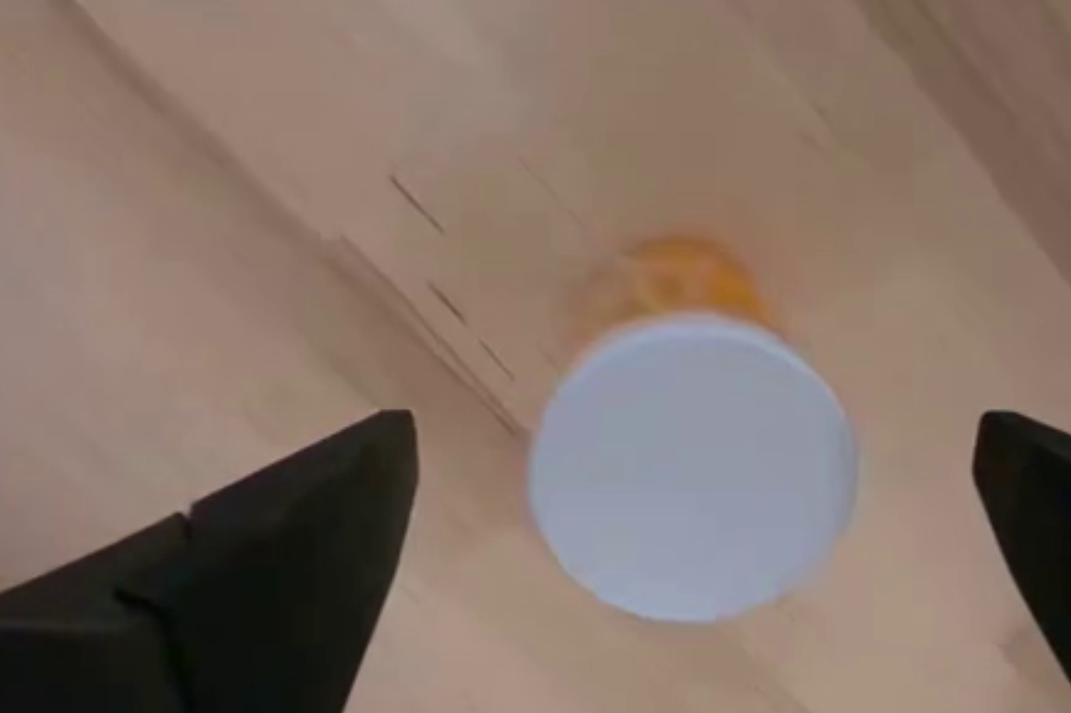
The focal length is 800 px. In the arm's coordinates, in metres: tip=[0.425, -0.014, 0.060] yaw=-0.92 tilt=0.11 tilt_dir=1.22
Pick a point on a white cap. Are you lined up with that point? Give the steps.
White cap: pixel (694, 450)
Going straight down, the gripper lands at: (709, 440)
Gap right in the image ≈ -0.002 m
Gap up in the image ≈ 0.000 m
Image right, in the arm's axes = (cos(yaw), sin(yaw)) = (cos(-0.92), sin(-0.92)) = (0.606, -0.796)
Image up, in the arm's axes = (-sin(yaw), cos(yaw)) = (0.796, 0.606)
Move = gap right × image right + gap up × image up = -0.002 × (0.606, -0.796) + 0.000 × (0.796, 0.606) = (-0.001, 0.002) m
Goal = tip + move = (0.425, -0.014) + (-0.001, 0.002) = (0.424, -0.012) m
Length of the move = √((-0.001)² + 0.002²) = 0.002 m
Lined up (within 0.02 m)? 0.002 < 0.02, so yes
